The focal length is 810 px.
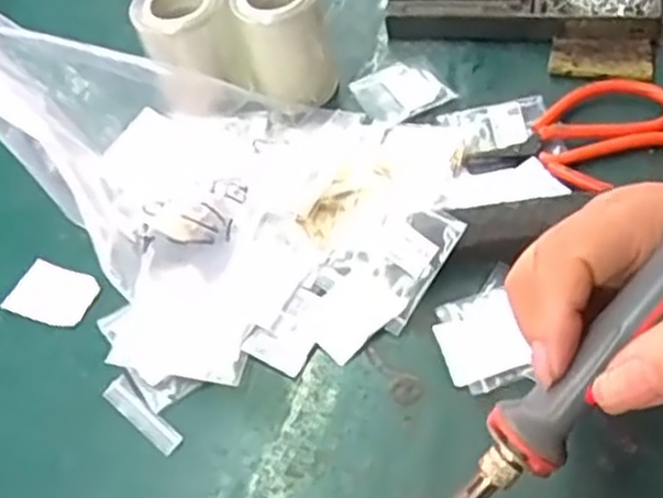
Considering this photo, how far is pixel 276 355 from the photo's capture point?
368 millimetres

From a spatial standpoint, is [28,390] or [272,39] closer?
[28,390]

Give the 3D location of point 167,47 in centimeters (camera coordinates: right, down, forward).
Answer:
(-8.6, -10.6, 43.2)

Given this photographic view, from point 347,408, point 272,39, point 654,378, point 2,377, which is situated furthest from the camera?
point 272,39

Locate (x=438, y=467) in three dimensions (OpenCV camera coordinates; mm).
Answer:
(43, 89, 325)

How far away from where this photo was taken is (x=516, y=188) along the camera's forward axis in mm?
393

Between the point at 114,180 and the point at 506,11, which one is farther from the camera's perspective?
the point at 506,11

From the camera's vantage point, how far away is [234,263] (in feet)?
1.309

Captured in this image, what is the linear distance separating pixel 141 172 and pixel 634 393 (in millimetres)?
246

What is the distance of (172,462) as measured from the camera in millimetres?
346

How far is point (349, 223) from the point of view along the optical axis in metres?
0.398

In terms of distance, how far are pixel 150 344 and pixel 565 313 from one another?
0.204 meters

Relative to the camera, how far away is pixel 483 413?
334mm

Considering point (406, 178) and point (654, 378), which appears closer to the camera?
point (654, 378)

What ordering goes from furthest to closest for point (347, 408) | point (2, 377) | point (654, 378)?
point (2, 377)
point (347, 408)
point (654, 378)

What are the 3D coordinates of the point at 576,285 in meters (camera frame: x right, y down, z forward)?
(0.077, 0.011, 0.249)

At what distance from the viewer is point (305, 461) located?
0.338 meters

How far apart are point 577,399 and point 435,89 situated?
0.797 feet

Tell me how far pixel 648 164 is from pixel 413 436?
189 millimetres

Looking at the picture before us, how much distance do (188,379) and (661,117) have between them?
10.68 inches

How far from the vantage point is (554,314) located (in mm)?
251

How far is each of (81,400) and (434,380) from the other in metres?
0.158

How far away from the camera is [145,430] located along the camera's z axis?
35.6cm
